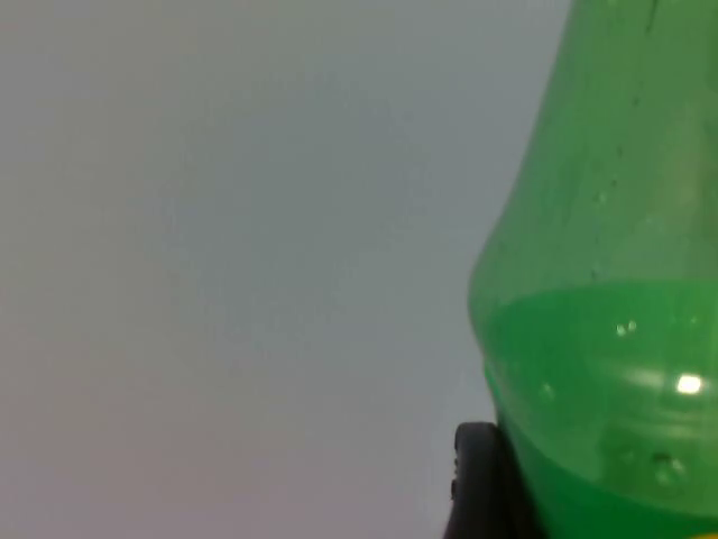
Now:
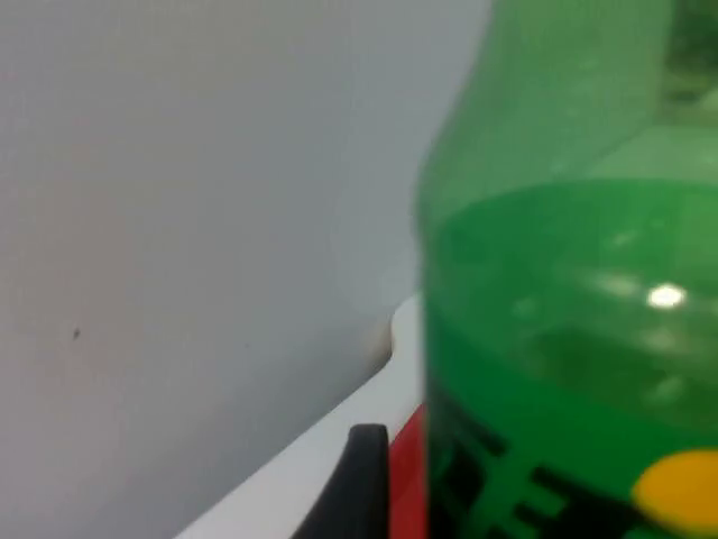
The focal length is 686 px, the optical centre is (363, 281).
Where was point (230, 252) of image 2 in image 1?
[323, 507]
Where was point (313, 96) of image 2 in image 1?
[396, 367]
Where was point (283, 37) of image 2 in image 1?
[374, 328]
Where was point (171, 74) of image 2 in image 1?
[288, 373]
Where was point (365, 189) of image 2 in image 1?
[438, 436]
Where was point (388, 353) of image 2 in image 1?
out of view
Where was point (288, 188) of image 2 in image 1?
[373, 445]
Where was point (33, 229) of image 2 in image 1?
[176, 511]
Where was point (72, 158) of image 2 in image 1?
[211, 450]
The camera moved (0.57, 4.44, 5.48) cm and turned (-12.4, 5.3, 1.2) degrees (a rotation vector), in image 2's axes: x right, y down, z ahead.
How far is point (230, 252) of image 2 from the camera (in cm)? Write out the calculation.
Same point in image 1: (323, 507)
Lens distortion: small
Corrected for the turn = (323, 507) rotated by (12.4, -5.3, -1.2) degrees = (265, 354)
Shift in y = 354 − 252 = 102 px
Pixels from centre = 354 − 281 = 73 px
Depth = (focal length × move down − pixels from centre × move ahead) ÷ shift = (686 × 4.44 − 73 × 5.48) ÷ 102 = (3045.84 − 400.04) ÷ 102 = 2645.8 ÷ 102 = 25.9 cm
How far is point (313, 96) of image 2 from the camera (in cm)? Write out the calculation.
Same point in image 1: (396, 367)
Lens distortion: small
Corrected for the turn = (396, 367) rotated by (12.4, -5.3, -1.2) degrees = (332, 218)
Shift in y = 218 − 96 = 122 px
Pixels from centre = 218 − 281 = -63 px
Depth = (focal length × move down − pixels from centre × move ahead) ÷ shift = (686 × 4.44 − (-63) × 5.48) ÷ 122 = (3045.84 − (-345.24)) ÷ 122 = 3391.08 ÷ 122 = 27.8 cm
